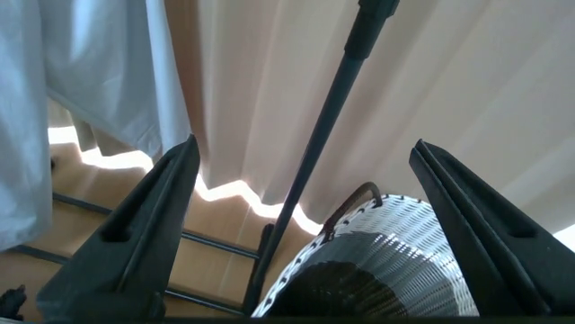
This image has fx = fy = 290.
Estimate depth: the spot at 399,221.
55.9 cm
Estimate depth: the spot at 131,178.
89.4 cm
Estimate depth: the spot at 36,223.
55.1 cm
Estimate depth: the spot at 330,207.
89.3 cm
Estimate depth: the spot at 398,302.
71.7 cm
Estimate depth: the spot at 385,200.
49.4 cm
